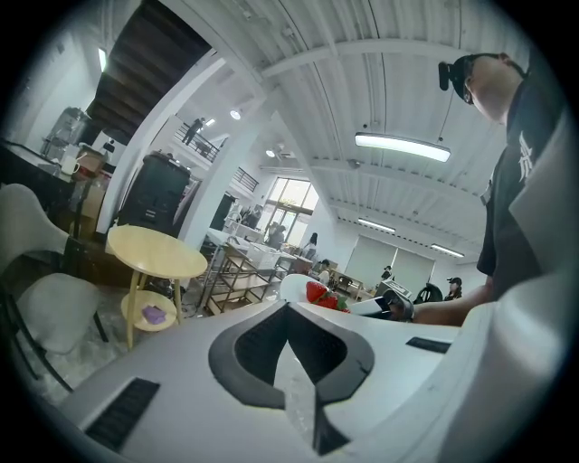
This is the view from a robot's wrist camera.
Seen from the camera, of point <219, 220> and point <330, 234> the further one is point <330, 234>.
From the viewpoint of this photo, point <200, 165> is 5.20m away.
The direct distance between point <308, 110> and point <341, 268> works out to 4.48m.
Judging by eye, point <341, 268> is 4.48m from the camera.
The depth of point <308, 110> is 1.61m.
Relative to the camera, point <385, 251> sits at a depth of 4.22m.
Straight-line distance, point <370, 251> to point <200, 165>: 7.90m.
The estimated depth of point <370, 251> from the camera is 4.45m.
